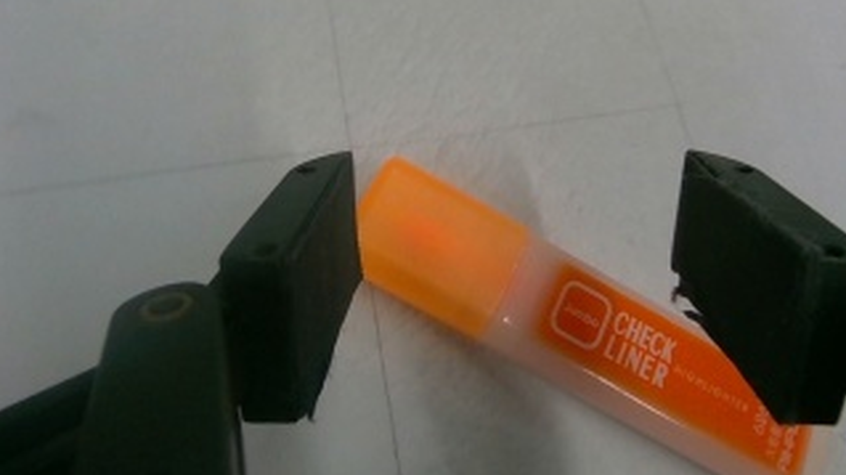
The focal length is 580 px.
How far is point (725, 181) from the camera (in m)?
0.09
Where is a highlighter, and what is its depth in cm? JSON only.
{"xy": [452, 258], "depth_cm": 12.3}
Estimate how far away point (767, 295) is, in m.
0.07
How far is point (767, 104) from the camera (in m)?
0.17
